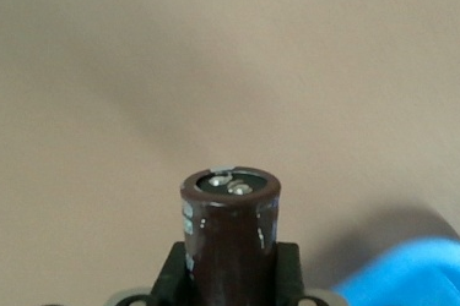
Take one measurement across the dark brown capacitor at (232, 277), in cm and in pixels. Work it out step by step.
Physical size ~ 2.4 cm
Opposite edges: (190, 277), (272, 277)
Size in pixels = 272 - 190 = 82 px
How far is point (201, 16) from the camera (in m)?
0.279
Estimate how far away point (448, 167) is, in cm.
27.2
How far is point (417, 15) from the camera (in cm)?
26.5
